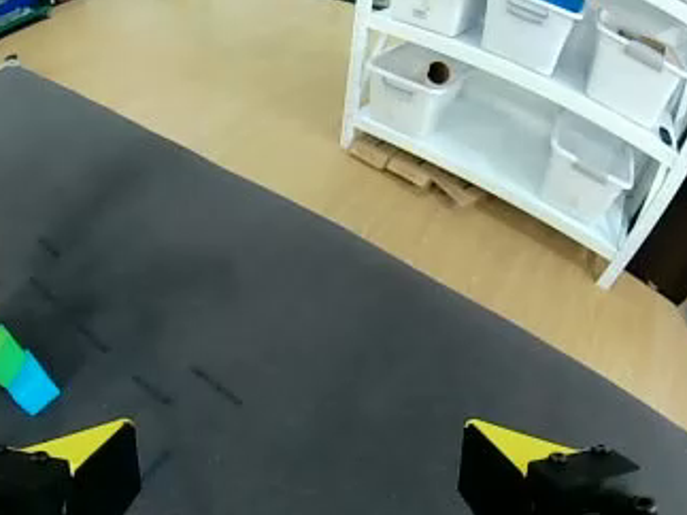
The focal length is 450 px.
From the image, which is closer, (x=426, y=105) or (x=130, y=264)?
(x=130, y=264)

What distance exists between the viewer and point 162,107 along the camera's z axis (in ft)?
5.82

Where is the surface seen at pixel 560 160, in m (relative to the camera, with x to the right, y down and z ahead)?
(0.672, -0.301, 1.256)

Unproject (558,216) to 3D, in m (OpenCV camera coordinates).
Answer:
(0.697, -0.137, 1.340)

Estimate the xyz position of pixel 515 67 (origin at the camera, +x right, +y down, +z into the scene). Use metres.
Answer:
(0.496, -0.544, 1.139)

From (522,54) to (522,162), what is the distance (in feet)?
1.45

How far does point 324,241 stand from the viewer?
1.285ft

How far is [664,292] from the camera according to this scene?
1330mm

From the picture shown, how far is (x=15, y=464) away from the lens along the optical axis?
0.199 ft

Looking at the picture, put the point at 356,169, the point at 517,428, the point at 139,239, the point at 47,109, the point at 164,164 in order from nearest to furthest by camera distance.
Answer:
the point at 517,428 < the point at 139,239 < the point at 164,164 < the point at 47,109 < the point at 356,169

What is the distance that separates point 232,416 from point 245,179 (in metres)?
0.24

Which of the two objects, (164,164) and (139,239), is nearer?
(139,239)

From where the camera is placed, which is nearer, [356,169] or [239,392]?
[239,392]

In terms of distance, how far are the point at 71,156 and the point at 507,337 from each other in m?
0.49

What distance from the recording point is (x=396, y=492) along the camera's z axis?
0.839ft

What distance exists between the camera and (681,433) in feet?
0.94

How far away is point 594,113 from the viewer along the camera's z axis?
1073 millimetres

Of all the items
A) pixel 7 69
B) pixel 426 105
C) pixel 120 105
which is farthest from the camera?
pixel 120 105

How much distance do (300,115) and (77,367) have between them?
5.499ft

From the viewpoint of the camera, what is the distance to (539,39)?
3.502 ft

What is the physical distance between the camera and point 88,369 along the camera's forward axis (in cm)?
28.5

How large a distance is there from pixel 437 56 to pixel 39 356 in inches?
58.18

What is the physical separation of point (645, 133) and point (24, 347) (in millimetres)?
1377
